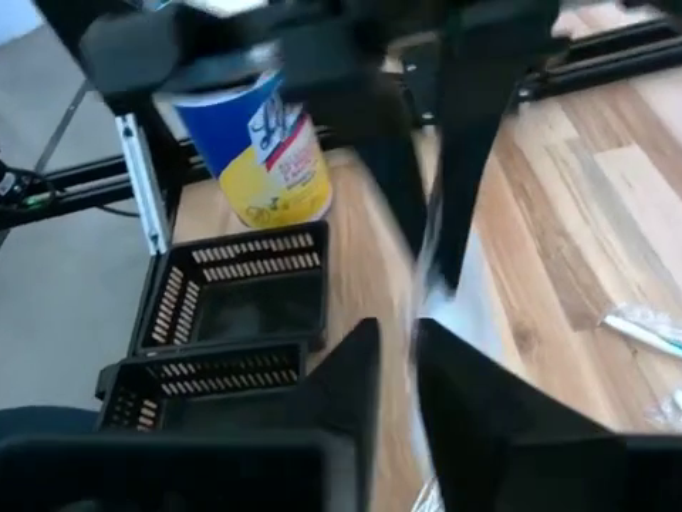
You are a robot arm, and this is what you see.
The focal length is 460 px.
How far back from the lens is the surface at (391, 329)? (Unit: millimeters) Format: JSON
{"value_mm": 382}

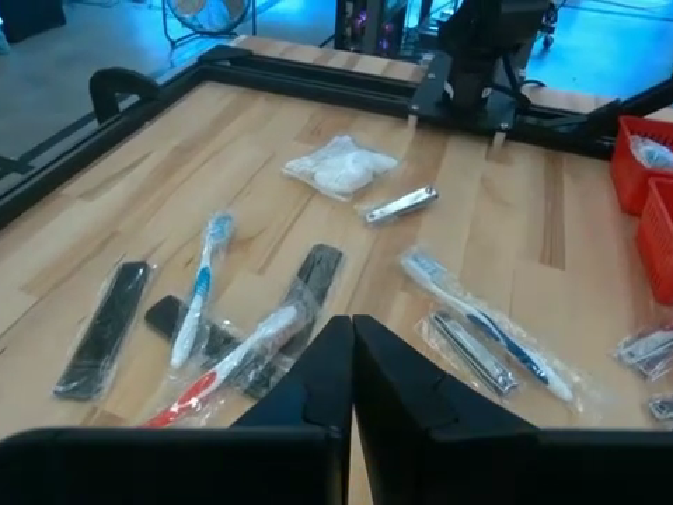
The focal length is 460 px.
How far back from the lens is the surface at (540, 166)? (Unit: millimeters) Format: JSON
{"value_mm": 538}

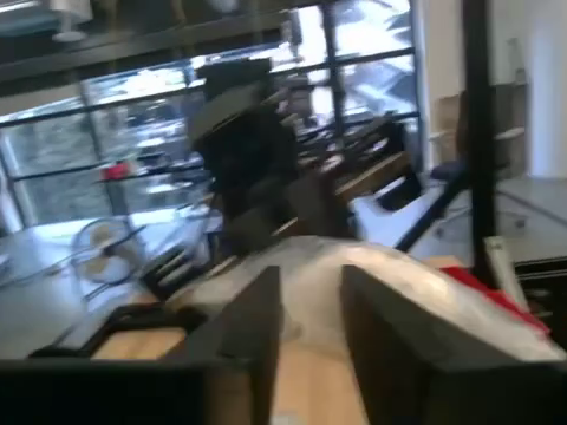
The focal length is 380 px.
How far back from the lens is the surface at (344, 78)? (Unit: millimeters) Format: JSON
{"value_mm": 3976}

